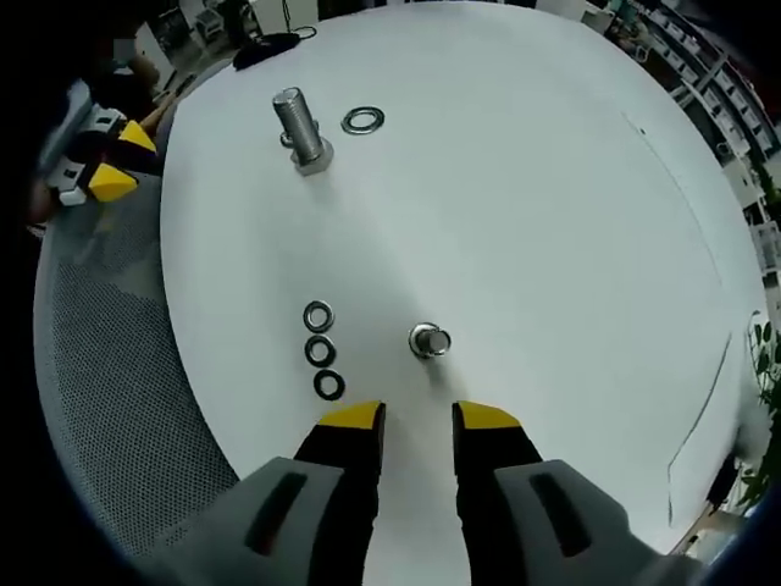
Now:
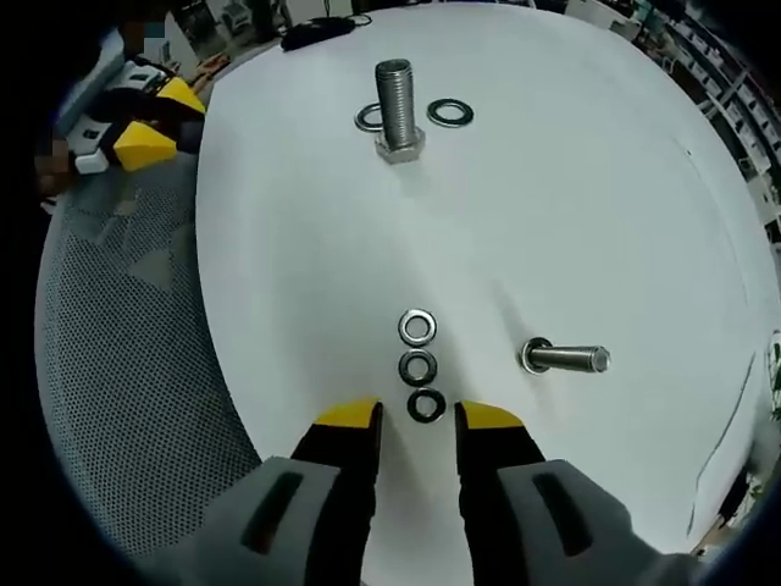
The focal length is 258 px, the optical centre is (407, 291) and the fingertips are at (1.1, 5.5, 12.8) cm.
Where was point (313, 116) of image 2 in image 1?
[248, 136]
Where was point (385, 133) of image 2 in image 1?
[296, 149]
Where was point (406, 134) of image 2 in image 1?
[313, 149]
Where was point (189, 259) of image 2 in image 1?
[157, 276]
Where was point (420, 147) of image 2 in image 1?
[328, 158]
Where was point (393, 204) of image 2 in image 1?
[308, 213]
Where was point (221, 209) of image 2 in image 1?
[179, 228]
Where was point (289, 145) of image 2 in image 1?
[229, 166]
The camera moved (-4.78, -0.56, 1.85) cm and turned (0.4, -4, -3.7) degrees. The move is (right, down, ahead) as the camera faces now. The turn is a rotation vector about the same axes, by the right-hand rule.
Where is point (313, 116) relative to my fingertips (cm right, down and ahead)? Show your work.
Same point in image 1: (248, 136)
Lens distortion: too large to triangulate
Estimated depth: about 17.4 cm
Right of the camera: about -8.2 cm
Down from the camera: about -15.2 cm
From the fingertips = (right, down, depth) - fingertips = (-8.2, -15.2, 17.4) - (1.1, 5.5, 12.8) = (-9.3, -20.7, 4.6) cm
Between the fingers? no
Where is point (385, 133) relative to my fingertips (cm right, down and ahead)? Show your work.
Same point in image 1: (296, 149)
Lens distortion: too large to triangulate
Estimated depth: about 13.9 cm
Right of the camera: about -1.4 cm
Down from the camera: about -9.9 cm
From the fingertips = (right, down, depth) - fingertips = (-1.4, -9.9, 13.9) - (1.1, 5.5, 12.8) = (-2.5, -15.4, 1.1) cm
Between the fingers? no
